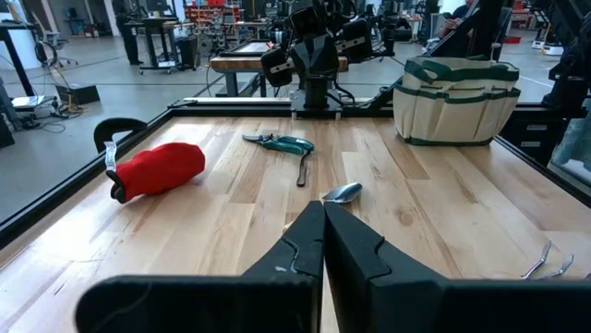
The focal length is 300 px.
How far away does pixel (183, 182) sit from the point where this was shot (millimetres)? 463 mm.
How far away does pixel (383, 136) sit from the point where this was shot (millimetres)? 634 mm.
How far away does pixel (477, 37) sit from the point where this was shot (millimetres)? 649 mm.
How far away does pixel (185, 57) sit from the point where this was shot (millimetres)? 4211 mm.
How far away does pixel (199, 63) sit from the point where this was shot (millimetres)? 4405 mm.
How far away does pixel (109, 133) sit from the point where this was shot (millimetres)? 599 mm.
